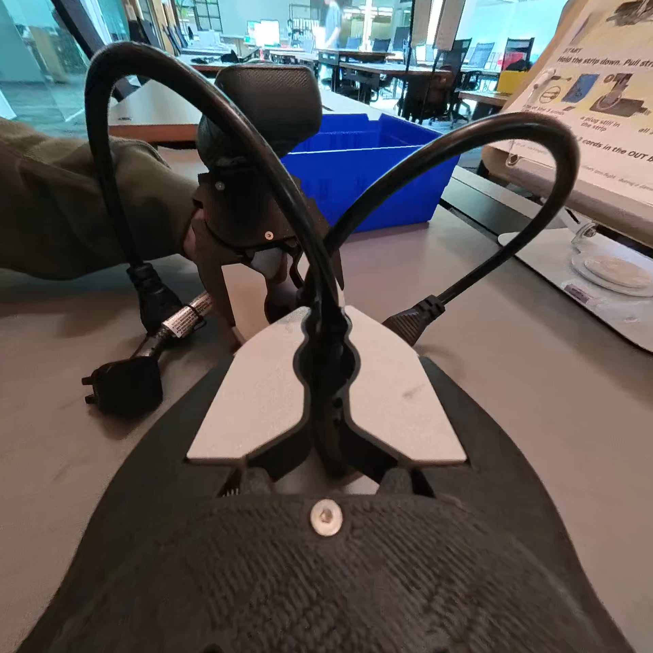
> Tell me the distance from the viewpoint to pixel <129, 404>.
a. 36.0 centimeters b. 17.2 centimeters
b
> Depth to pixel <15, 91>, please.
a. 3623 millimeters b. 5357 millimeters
a
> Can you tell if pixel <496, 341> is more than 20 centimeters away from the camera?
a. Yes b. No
a
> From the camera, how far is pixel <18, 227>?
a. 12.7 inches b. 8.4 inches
b
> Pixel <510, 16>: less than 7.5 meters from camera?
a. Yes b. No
a
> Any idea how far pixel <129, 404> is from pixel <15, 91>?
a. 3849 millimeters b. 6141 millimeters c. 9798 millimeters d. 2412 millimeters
b
